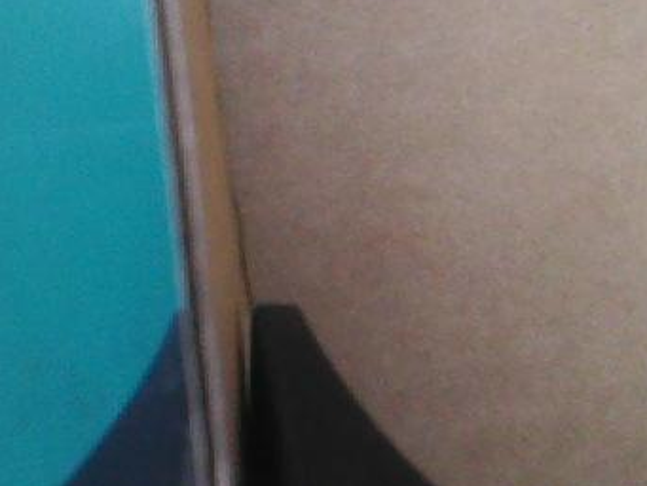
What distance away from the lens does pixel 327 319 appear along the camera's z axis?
19.2 cm

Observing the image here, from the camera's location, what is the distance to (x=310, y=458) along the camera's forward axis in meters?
0.084

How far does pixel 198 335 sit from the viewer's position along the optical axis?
107 millimetres

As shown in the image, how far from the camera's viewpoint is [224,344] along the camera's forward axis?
106mm

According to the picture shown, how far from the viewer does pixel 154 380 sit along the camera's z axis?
0.317 feet
